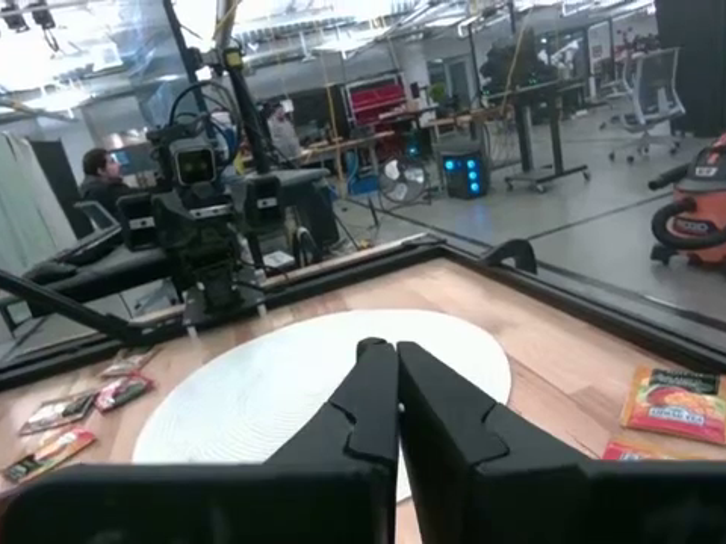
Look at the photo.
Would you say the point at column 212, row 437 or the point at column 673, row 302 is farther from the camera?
When the point at column 212, row 437 and the point at column 673, row 302 are compared by camera distance, the farther is the point at column 673, row 302.
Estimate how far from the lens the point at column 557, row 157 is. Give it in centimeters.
The point at column 557, row 157 lies at roughly 405 cm from the camera.
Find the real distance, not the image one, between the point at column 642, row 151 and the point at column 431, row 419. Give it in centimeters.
The point at column 642, row 151 and the point at column 431, row 419 sit about 451 cm from each other.
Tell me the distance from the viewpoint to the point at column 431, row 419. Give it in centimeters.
The point at column 431, row 419 has a depth from the camera of 7 cm.
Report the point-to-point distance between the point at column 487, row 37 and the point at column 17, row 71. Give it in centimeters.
Going straight from the point at column 487, row 37 to the point at column 17, row 71 covers 391 cm.
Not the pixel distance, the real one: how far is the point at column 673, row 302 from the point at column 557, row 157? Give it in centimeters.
A straight line from the point at column 673, row 302 to the point at column 557, row 157 would be 208 cm long.
